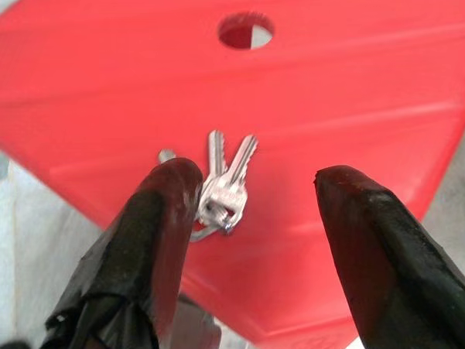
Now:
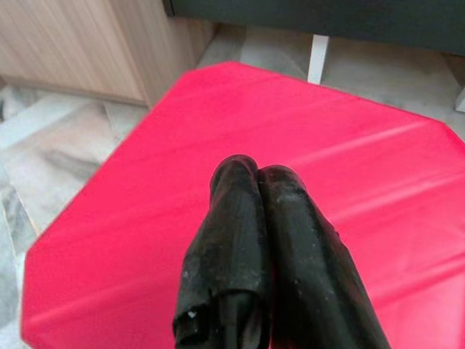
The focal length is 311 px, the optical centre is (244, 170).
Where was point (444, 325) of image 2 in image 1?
[417, 172]
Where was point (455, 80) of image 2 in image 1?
out of view
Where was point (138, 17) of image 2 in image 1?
out of view
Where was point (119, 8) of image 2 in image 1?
out of view
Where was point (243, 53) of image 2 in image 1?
out of view
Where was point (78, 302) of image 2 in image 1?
[21, 105]
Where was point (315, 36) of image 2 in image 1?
out of view
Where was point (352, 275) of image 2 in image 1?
on the gripper
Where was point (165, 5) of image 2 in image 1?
out of view
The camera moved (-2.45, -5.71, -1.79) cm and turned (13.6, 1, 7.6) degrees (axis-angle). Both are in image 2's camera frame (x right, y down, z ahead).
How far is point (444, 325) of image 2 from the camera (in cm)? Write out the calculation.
In image 1: (417, 172)
Lens distortion: small
Without the rotation = (417, 172) rotated by (-13.6, -1, -7.6) degrees = (417, 223)
Parallax in y = 223 - 325 = -102 px
Pixels from centre = 223 - 170 = 53 px
Depth = (focal length × move down - pixels from centre × move ahead) / parallax = (311 × (-5.71) - 53 × (-1.79)) / (-102) = (-1775.81 - (-94.87)) / (-102) = -1680.94 / (-102) = 16.5 cm
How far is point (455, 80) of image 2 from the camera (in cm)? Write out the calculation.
In image 1: out of view, so can't triangulate
Depth by eye ≈ 90.2 cm
